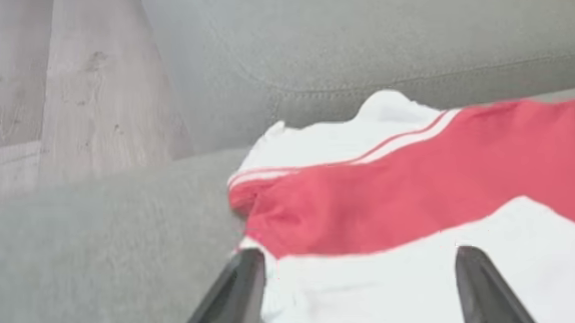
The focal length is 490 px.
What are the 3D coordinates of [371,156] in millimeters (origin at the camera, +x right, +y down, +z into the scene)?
(46, -3, 265)

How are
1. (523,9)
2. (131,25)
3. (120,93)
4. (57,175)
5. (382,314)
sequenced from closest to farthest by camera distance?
(382,314) < (523,9) < (57,175) < (120,93) < (131,25)

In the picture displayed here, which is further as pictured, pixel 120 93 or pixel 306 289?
pixel 120 93

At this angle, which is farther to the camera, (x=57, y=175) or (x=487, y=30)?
(x=57, y=175)

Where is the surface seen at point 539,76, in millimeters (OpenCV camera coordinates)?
(271, -94, 509)

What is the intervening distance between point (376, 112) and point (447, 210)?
0.365ft

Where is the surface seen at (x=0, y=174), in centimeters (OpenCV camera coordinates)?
(-51.0, 2.7, 94.9)

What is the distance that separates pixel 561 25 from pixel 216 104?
402 mm

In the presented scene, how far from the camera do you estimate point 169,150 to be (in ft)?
3.287

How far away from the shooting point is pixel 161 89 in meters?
1.227

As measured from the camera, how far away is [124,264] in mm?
216

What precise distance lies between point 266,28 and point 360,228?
36.9cm

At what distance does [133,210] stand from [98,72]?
3.794 feet

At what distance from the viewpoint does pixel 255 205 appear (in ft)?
0.752

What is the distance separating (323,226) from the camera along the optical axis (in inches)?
8.28

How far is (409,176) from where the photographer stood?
24.9 centimetres

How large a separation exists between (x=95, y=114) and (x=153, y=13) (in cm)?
28.4

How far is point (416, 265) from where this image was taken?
0.190 meters

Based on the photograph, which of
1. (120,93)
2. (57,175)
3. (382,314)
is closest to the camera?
(382,314)

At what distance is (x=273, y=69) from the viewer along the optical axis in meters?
0.485

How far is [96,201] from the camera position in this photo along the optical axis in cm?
26.4

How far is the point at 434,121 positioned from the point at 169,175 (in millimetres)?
155

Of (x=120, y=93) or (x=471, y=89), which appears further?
(x=120, y=93)
